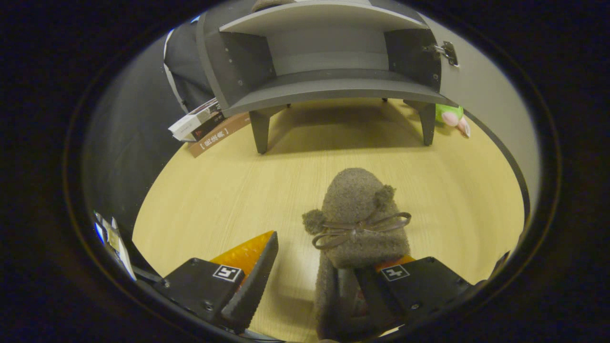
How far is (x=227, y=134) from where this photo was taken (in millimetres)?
389

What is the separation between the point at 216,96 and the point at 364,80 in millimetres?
229

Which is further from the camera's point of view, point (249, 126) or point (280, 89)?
point (249, 126)

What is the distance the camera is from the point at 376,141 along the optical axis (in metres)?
0.275

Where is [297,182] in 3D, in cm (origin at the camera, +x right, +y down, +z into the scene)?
(-1.8, 0.8, 23.0)

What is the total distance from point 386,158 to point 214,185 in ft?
1.034

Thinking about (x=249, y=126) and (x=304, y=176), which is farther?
(x=249, y=126)

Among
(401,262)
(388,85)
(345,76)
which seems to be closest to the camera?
(401,262)

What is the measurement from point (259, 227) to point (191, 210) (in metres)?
0.156

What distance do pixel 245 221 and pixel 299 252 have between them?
8.8 centimetres

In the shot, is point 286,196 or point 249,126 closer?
point 286,196

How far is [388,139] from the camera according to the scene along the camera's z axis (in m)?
0.274

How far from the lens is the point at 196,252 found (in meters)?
0.154

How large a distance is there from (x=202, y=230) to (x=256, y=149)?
21.4cm

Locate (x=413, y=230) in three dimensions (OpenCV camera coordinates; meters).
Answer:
(0.121, 0.071, 0.142)

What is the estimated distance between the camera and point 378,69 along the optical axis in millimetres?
307

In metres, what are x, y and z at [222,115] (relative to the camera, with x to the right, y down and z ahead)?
(-0.254, -0.208, 0.370)

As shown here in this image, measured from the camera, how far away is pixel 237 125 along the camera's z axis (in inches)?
15.45

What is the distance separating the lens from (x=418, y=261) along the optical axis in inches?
2.63

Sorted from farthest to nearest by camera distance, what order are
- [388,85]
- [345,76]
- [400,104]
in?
1. [400,104]
2. [345,76]
3. [388,85]

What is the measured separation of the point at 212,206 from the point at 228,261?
0.569 feet

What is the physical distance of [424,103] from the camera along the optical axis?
0.176 m

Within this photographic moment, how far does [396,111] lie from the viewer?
0.357m
